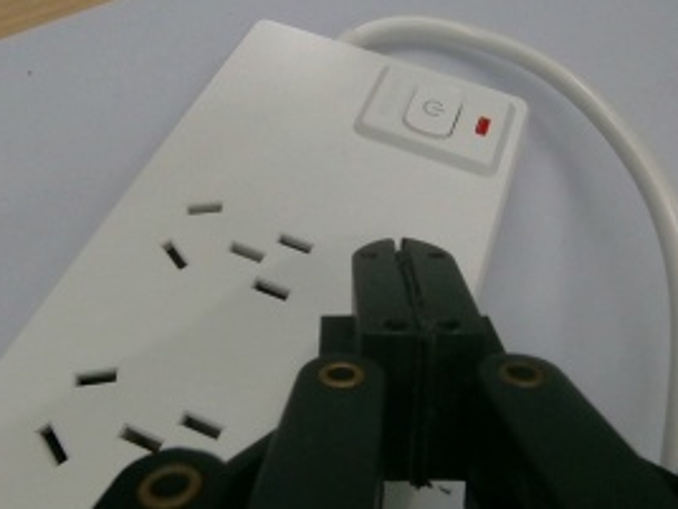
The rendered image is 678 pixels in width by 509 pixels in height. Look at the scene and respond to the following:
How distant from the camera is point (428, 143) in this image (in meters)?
0.14

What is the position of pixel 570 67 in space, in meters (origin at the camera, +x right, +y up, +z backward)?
(0.085, 0.069, -0.201)

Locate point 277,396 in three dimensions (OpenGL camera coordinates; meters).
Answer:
(-0.012, -0.028, -0.107)

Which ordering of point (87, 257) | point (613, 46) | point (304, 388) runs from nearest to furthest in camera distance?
1. point (304, 388)
2. point (87, 257)
3. point (613, 46)

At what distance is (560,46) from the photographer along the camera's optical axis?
20.6cm

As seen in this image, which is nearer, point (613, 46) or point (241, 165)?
point (241, 165)

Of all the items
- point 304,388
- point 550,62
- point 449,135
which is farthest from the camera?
point 550,62

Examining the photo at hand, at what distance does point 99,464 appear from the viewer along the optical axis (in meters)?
0.10

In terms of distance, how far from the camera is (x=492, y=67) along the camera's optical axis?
0.649 feet

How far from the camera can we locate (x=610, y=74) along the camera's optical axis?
200 mm

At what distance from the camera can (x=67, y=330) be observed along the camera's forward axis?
0.11 m

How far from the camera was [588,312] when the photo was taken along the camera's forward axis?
149 millimetres

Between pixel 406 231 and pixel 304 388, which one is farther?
pixel 406 231

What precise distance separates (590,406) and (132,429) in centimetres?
8.0

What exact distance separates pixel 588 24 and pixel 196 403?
20.4 centimetres

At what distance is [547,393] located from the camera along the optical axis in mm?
69

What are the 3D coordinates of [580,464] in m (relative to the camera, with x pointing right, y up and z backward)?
(0.025, -0.022, -0.057)

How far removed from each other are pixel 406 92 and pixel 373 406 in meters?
0.11

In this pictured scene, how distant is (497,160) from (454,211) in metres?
0.02

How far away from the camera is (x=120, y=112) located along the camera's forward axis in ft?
0.58

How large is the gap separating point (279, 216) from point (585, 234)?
0.09 m

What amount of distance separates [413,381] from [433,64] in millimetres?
147

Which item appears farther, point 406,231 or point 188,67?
point 188,67
